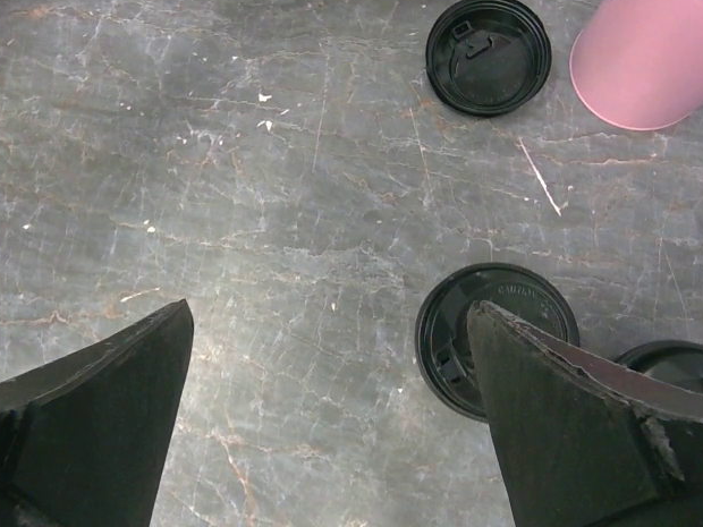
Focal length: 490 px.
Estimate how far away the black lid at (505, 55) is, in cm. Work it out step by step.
Actual size: about 9.3 cm
Opposite edges: (425, 55), (550, 55)
Size in pixels = 550 - 425 = 125 px
Distance from the camera = focal length * actual size / size in pixels = 490 * 9.3 / 125 = 36.5 cm
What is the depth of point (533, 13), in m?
0.368
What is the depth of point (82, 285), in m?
0.399
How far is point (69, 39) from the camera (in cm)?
43.6
